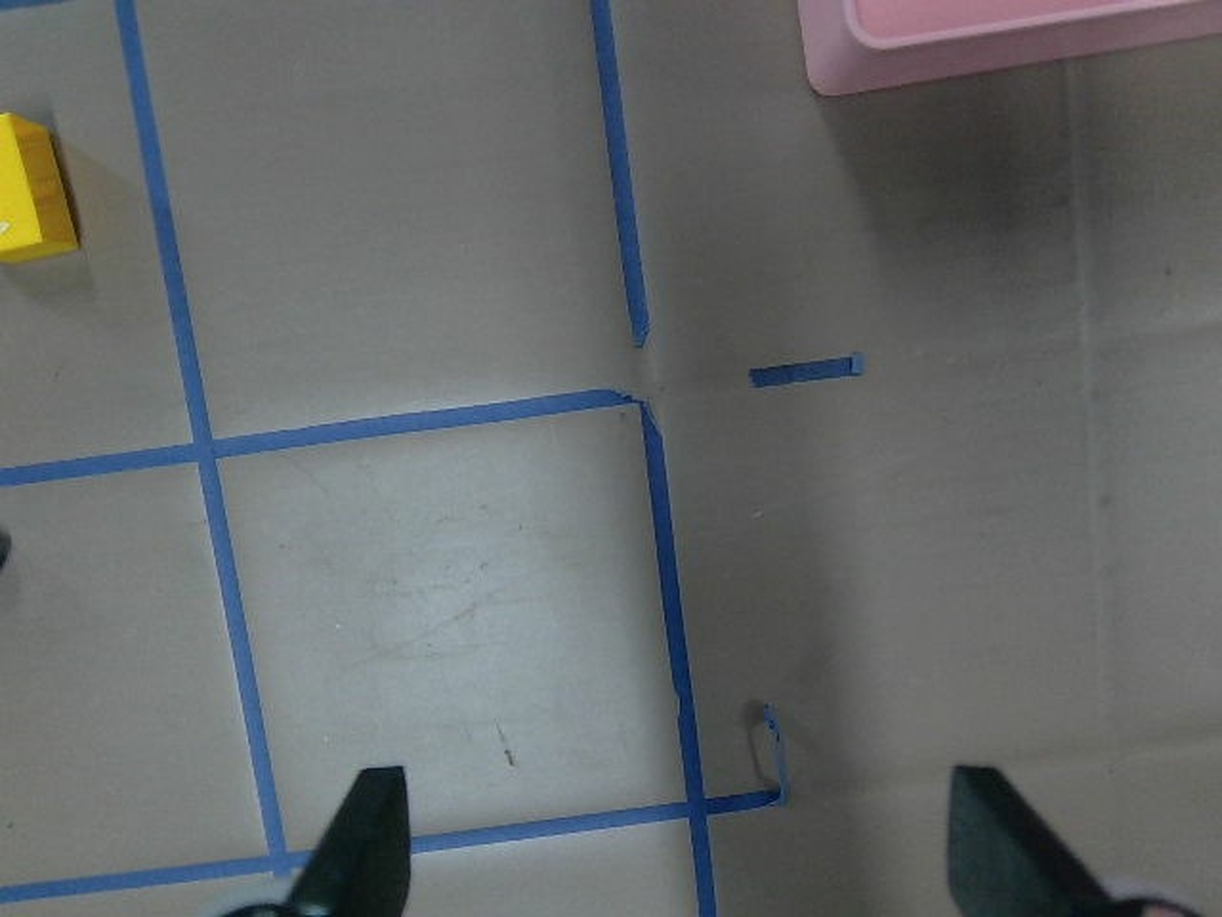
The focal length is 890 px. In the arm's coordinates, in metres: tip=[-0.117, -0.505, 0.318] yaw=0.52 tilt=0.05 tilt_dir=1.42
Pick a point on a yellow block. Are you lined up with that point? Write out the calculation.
Yellow block: at (35, 220)
Spot straight below the gripper: (627, 521)
Gap right in the picture ≈ -0.288 m
Gap up in the picture ≈ 0.160 m
Picture right, in the arm's axes = (cos(yaw), sin(yaw)) = (cos(0.52), sin(0.52)) = (0.868, 0.497)
Picture up, in the arm's axes = (-sin(yaw), cos(yaw)) = (-0.497, 0.868)
Move = gap right × picture right + gap up × picture up = -0.288 × (0.868, 0.497) + 0.160 × (-0.497, 0.868) = (-0.330, -0.004) m
Goal = tip + move = (-0.117, -0.505) + (-0.330, -0.004) = (-0.447, -0.509) m
Distance to move = √((-0.330)² + (-0.004)²) = 0.330 m
Lined up (within 0.02 m)? 0.330 ≥ 0.02, so no
